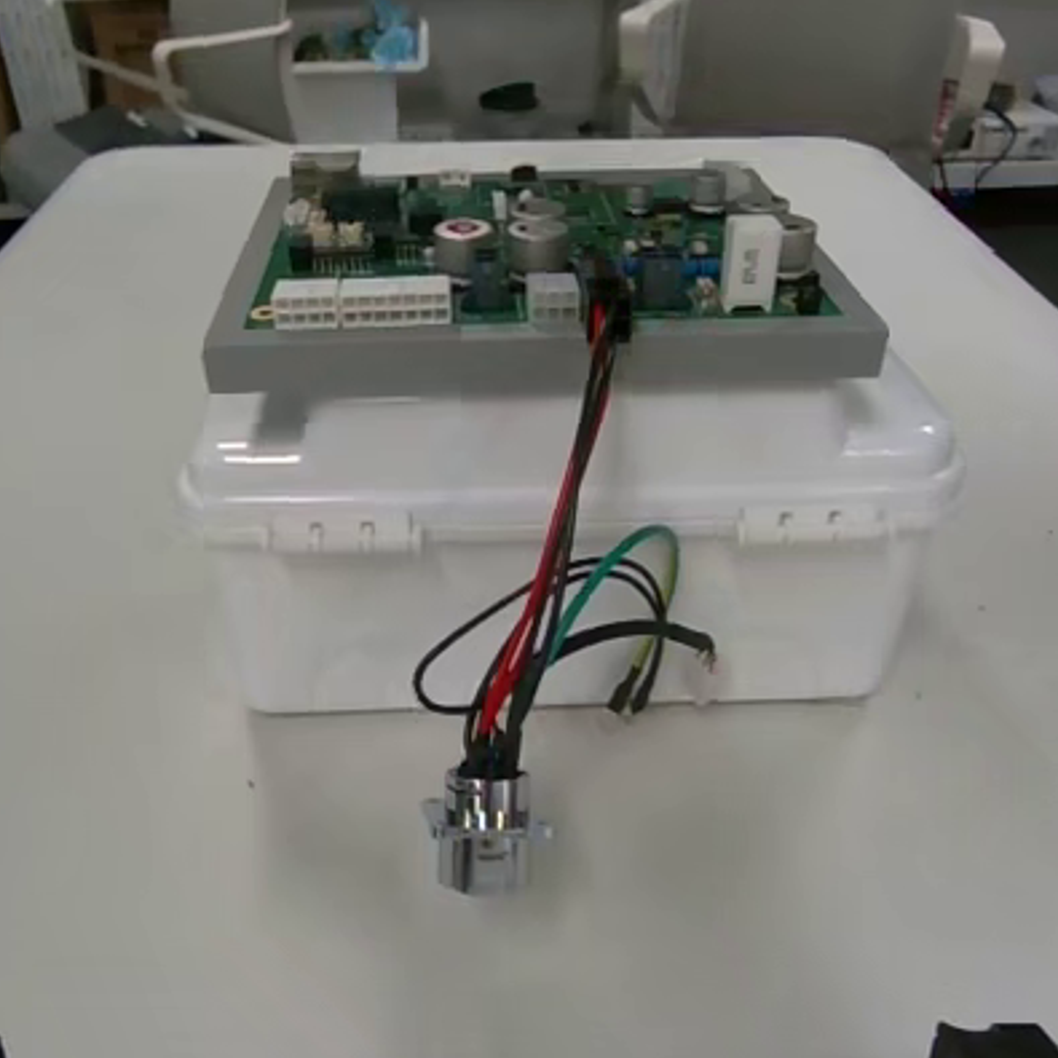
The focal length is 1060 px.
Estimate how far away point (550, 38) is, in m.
2.607
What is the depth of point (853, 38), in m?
1.754
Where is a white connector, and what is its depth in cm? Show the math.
Position in the image: (397, 301)
Edges: (338, 302), (450, 298)
Apparent size = sqrt((450 - 338)^2 + (302 - 298)^2) = 112 px
Physical size: about 3.2 cm
Distance = focal length * physical size / apparent size = 1060 * 3.2 / 112 = 30.3 cm
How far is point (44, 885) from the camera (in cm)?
33.1
